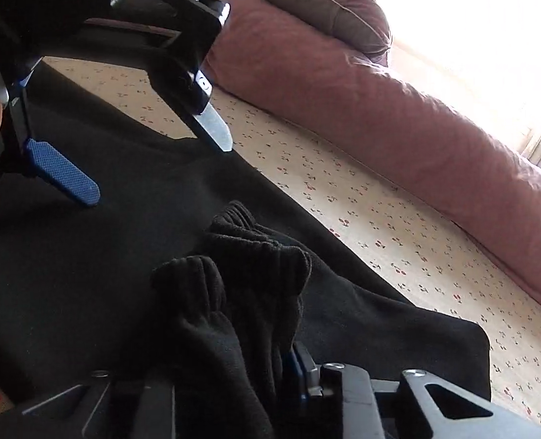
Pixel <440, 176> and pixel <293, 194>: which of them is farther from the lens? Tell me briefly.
Farther: pixel <440, 176>
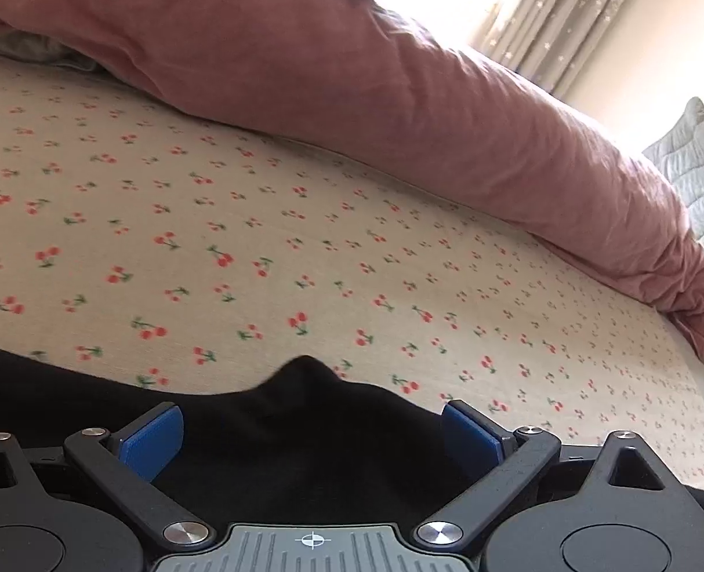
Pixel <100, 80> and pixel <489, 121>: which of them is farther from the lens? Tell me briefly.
Farther: pixel <489, 121>
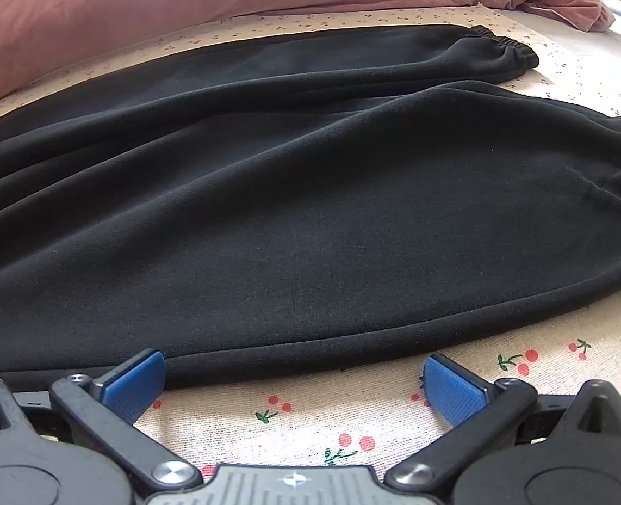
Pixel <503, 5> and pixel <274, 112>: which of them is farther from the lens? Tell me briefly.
Farther: pixel <503, 5>
